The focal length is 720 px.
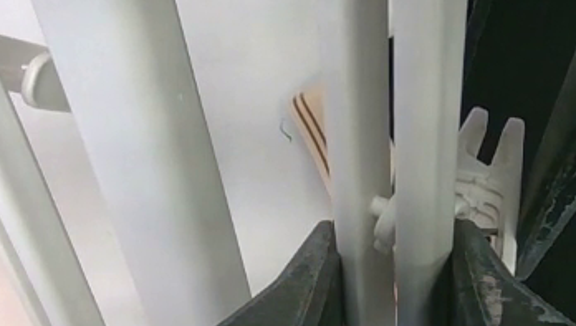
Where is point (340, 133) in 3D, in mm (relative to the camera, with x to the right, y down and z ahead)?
(8, -5, 109)

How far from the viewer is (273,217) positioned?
0.329 metres

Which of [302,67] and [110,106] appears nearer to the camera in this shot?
[110,106]

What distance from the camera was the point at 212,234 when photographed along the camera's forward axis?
0.151 meters

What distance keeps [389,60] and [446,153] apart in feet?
0.053

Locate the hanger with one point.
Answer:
(118,76)

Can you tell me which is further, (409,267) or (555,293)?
(555,293)

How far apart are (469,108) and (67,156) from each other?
0.200 m

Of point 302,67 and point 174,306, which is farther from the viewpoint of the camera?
point 302,67

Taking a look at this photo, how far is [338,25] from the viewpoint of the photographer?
9.9cm

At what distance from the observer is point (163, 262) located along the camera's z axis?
155 millimetres

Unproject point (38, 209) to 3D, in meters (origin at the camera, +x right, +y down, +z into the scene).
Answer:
(-0.059, 0.011, 0.184)

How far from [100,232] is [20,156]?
0.639 feet

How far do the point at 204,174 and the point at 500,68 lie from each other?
180 mm

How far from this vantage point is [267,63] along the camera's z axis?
0.330 meters

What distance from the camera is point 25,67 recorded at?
0.542 feet

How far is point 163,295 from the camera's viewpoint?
0.161 m

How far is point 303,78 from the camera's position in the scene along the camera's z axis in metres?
0.323
